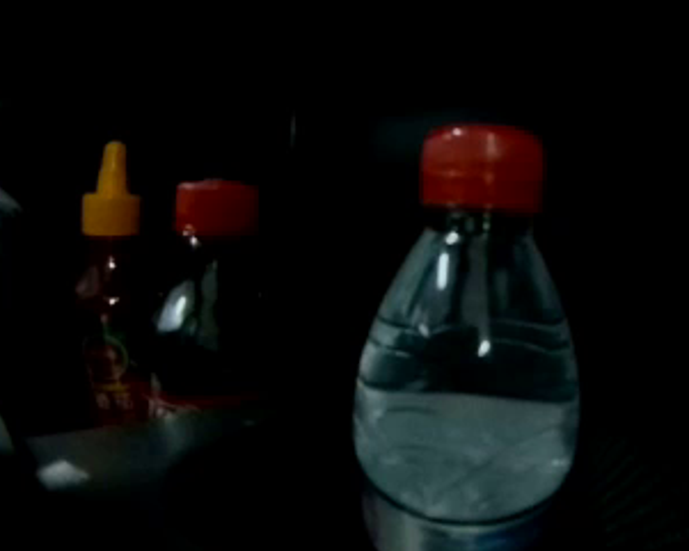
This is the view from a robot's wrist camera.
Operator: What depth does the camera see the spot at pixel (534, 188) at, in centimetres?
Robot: 6.4
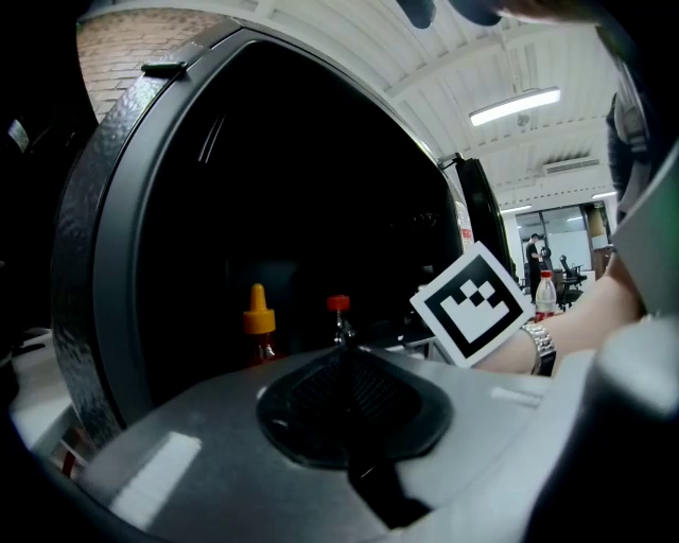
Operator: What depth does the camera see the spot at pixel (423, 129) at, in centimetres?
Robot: 170.7
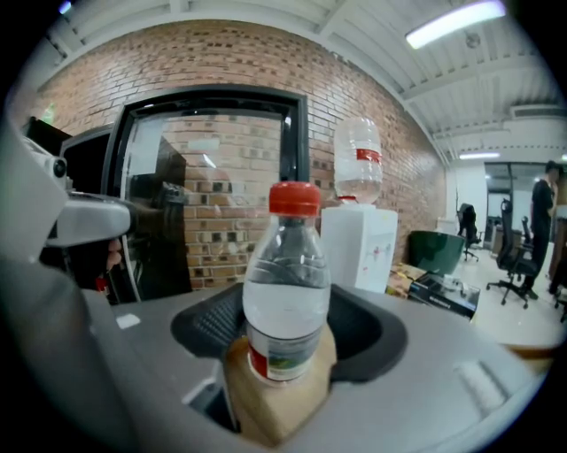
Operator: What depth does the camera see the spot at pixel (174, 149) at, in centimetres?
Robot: 17.5
